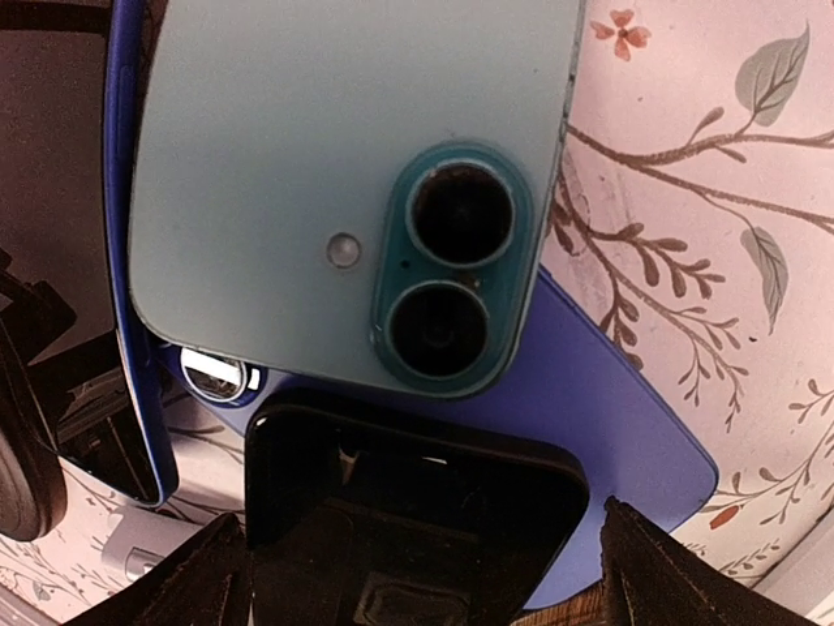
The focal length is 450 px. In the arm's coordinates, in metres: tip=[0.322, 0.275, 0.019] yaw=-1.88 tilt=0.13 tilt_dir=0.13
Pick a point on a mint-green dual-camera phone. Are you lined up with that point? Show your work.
Mint-green dual-camera phone: at (345, 159)
Where the gripper would land: (424, 537)
Error right in the image ≈ -0.010 m
Error up in the image ≈ 0.080 m
Image right, in the arm's axes = (cos(yaw), sin(yaw)) = (cos(-1.88), sin(-1.88)) = (-0.304, -0.953)
Image up, in the arm's axes = (-sin(yaw), cos(yaw)) = (0.953, -0.304)
Move = error right × image right + error up × image up = -0.010 × (-0.304, -0.953) + 0.080 × (0.953, -0.304) = (0.079, -0.015) m
New position = tip + move = (0.322, 0.275) + (0.079, -0.015) = (0.401, 0.260) m
Length of the move = √(0.079² + (-0.015)²) = 0.080 m
Lined up (within 0.02 m)? 0.080 ≥ 0.02, so no
